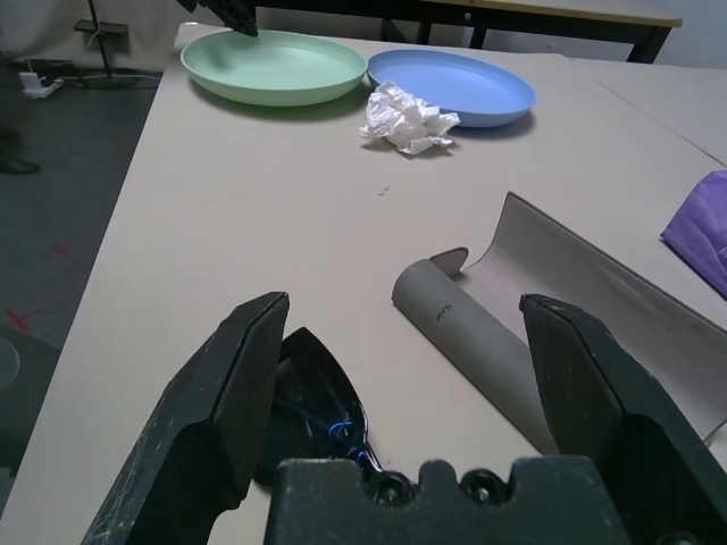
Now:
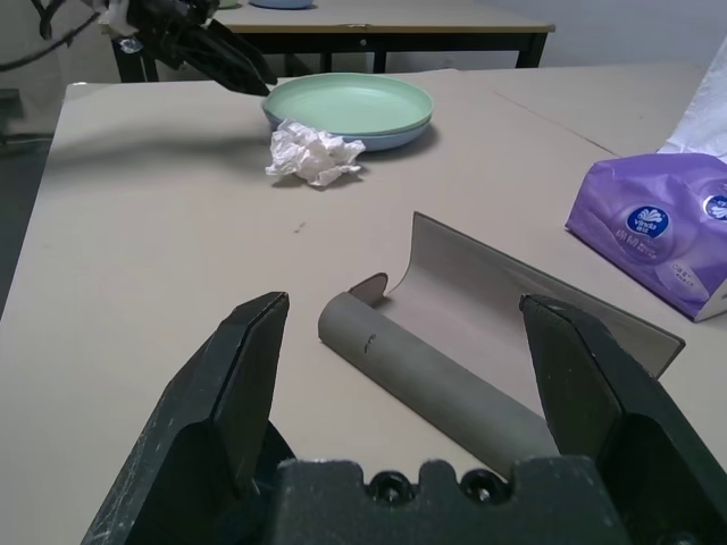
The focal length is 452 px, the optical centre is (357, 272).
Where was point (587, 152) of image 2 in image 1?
[697, 163]
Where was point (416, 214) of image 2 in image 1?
[510, 194]
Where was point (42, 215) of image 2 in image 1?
[149, 142]
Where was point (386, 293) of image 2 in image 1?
[463, 269]
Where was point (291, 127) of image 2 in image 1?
[389, 91]
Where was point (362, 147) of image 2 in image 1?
[457, 120]
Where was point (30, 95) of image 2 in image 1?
[137, 33]
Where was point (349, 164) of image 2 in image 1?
[441, 136]
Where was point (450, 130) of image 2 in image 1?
[548, 117]
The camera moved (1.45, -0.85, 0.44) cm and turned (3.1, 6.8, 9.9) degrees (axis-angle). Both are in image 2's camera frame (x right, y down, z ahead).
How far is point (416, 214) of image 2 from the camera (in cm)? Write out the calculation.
Match in image 1: (510, 194)
Lens distortion: small
Without the rotation = (510, 194) rotated by (-3.1, -6.8, -9.9) degrees = (439, 201)
Parallax in x = 439 - 416 = 23 px
Pixels from centre = 439 - 357 = 82 px
Depth = (focal length · move right - pixels from centre · move ahead) / parallax = (452 · 1.45 - 82 · 0.44) / 23 = (655.4 - 36.08) / 23 = 619.32 / 23 = 26.9 cm
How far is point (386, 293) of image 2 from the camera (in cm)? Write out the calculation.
Match in image 1: (463, 269)
Lens distortion: small
Without the rotation = (463, 269) rotated by (-3.1, -6.8, -9.9) degrees = (408, 280)
Parallax in x = 408 - 386 = 22 px
Pixels from centre = 408 - 357 = 51 px
Depth = (focal length · move right - pixels from centre · move ahead) / parallax = (452 · 1.45 - 51 · 0.44) / 22 = (655.4 - 22.44) / 22 = 632.96 / 22 = 28.8 cm
